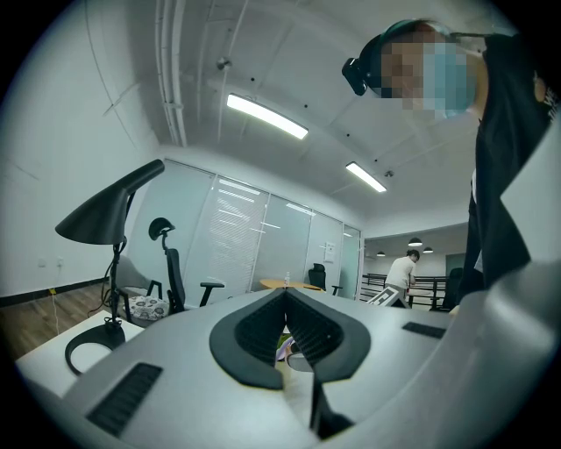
Which object, the spot at (367, 125) or the spot at (374, 203), has more distance to the camera? Reply in plain English.
=> When the spot at (367, 125) and the spot at (374, 203) are compared by camera distance, the farther is the spot at (374, 203).
which is deeper the spot at (244, 167) or the spot at (201, 199)
Reply in plain English.
=> Of the spot at (244, 167) and the spot at (201, 199), the camera is farther from the spot at (244, 167).
I need the depth offset of the spot at (358, 246) relative to the spot at (212, 298), please. Reply in plain English.
=> The depth of the spot at (358, 246) exceeds that of the spot at (212, 298) by 1.74 m.
What is the depth value of the spot at (284, 238)? Reply in plain English.
=> In this image, the depth of the spot at (284, 238) is roughly 2.63 m.
